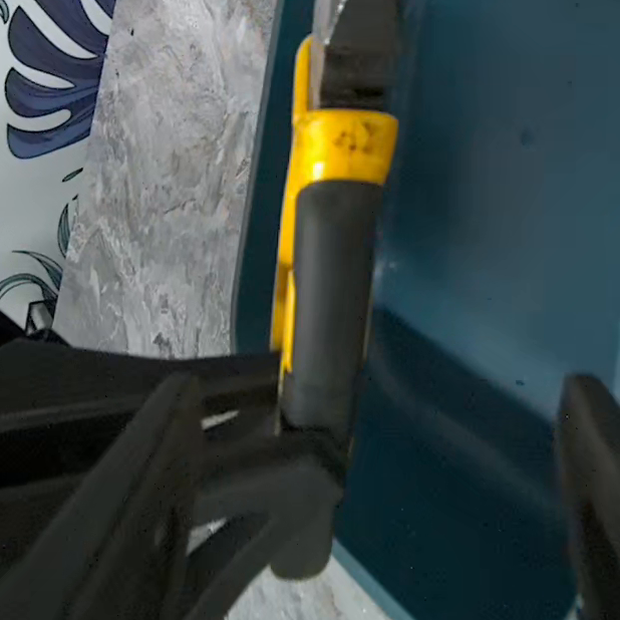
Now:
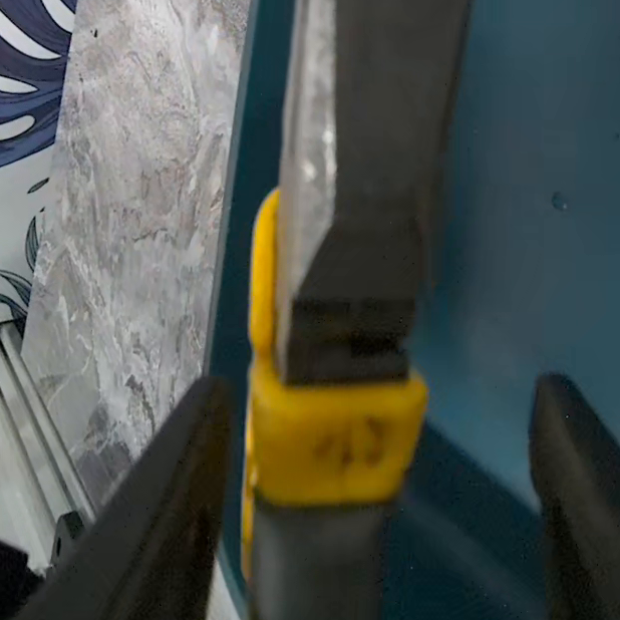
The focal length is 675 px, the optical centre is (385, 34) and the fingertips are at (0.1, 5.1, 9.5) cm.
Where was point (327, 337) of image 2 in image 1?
[342, 82]
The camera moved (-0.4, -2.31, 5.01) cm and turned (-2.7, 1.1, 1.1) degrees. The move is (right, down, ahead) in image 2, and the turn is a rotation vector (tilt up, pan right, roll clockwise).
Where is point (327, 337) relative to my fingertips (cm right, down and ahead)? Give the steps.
Same point in image 1: (342, 82)
Lens distortion: small
Corrected for the turn = (342, 82) rotated by (2.7, -1.1, -1.1) degrees = (330, 51)
Disparity in y = 51 − 337 = -286 px
Pixels from centre = 51 − 34 = 17 px
Depth = (focal length × move down − pixels from centre × move ahead) / disparity = (675 × (-2.31) − 17 × 5.01) / (-286) = (-1559.25 − 85.17) / (-286) = -1644.42 / (-286) = 5.7 cm
Right of the camera ≈ -0.5 cm
Down from the camera ≈ 2.4 cm
Offset = (right, down, depth) − fingertips = (-0.5, 2.4, 5.7) − (0.1, 5.1, 9.5) = (-0.6, -2.7, -3.8) cm
Would closing now pinch that exact spot? no
